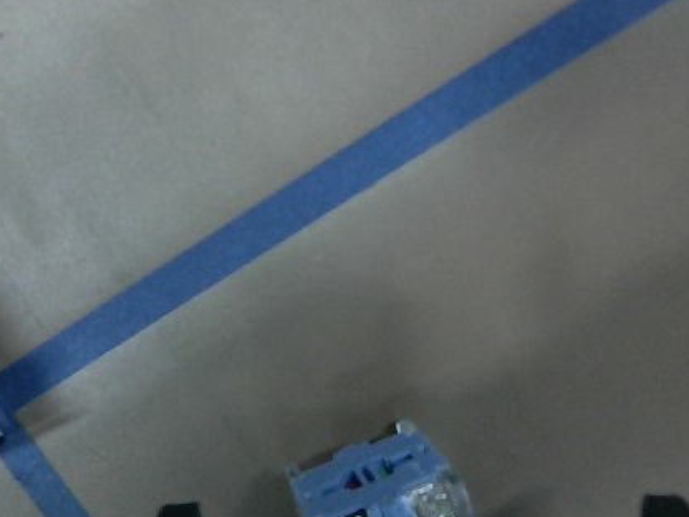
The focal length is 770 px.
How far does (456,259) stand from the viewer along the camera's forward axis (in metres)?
0.17

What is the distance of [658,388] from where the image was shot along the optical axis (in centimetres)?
17.2

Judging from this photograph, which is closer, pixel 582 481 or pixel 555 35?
pixel 555 35

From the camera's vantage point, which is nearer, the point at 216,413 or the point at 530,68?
the point at 530,68

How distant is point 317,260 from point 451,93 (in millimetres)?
47

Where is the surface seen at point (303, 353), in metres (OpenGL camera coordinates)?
(-0.009, -0.022, -0.177)

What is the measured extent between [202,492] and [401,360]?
5.9 cm

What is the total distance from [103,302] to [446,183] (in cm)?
8.3

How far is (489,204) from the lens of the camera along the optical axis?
0.544 ft

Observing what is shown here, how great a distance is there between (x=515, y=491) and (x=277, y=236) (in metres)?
0.08

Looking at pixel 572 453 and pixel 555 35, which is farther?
pixel 572 453

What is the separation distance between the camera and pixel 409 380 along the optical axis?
17.6 cm

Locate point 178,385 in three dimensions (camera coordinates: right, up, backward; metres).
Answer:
(-0.039, -0.030, -0.182)

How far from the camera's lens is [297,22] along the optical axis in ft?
0.53

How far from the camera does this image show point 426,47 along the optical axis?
160mm

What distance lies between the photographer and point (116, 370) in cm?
18.2

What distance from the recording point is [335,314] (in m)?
0.17

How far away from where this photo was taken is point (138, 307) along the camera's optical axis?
17.8cm

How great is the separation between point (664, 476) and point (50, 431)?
0.477 ft

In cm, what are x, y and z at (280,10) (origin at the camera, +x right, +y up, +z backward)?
(-1.3, 5.2, -16.1)

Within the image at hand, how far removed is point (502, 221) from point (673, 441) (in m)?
0.06
